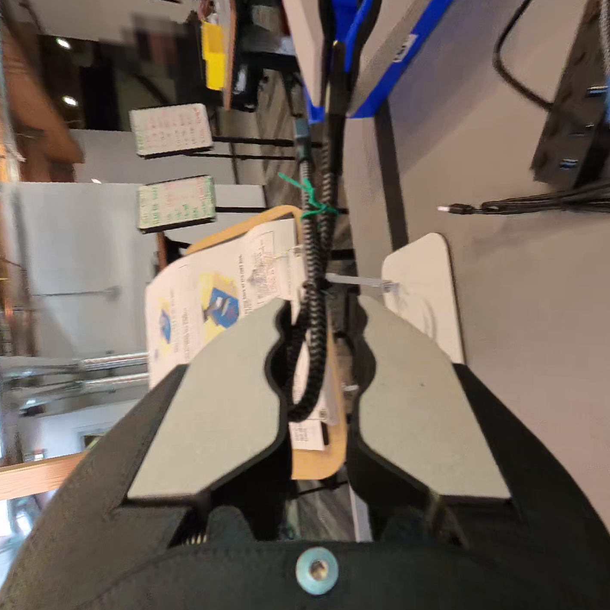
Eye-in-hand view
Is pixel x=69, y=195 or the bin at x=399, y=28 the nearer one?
the bin at x=399, y=28
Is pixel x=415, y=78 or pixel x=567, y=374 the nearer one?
pixel x=567, y=374
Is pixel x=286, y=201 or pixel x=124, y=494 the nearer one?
pixel x=124, y=494
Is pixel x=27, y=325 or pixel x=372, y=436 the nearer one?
pixel x=372, y=436
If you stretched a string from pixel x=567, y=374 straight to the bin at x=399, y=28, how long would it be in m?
~0.296 metres
